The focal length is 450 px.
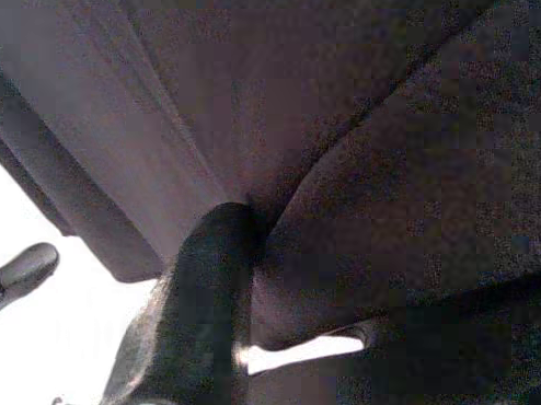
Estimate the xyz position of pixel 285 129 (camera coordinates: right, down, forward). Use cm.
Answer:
(0.2, -1.2, 7.5)

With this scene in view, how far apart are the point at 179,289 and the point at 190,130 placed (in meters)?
0.051

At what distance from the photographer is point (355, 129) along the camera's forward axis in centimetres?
6.3

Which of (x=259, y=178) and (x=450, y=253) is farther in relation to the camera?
(x=259, y=178)

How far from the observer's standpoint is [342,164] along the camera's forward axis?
6.6 centimetres

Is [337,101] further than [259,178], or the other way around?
[259,178]

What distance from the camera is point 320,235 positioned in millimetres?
74

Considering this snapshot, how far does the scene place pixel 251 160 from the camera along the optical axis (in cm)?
8.8

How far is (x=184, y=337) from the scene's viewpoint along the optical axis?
0.191 ft

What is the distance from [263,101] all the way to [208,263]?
0.028m

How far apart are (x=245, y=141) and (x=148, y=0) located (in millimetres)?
32

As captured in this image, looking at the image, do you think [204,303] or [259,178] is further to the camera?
[259,178]

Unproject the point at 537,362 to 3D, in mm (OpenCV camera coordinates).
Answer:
(37, 22, 61)

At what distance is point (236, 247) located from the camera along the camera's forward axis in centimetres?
7.4

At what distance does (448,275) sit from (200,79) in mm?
57

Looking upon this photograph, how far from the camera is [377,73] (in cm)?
5.9

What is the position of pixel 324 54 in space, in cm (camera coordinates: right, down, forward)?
(0.7, -2.1, 6.1)

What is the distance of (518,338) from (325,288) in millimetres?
31

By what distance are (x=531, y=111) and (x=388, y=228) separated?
0.024 m

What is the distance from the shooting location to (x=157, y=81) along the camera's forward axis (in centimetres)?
10.1

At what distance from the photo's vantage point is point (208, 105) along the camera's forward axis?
0.297 ft
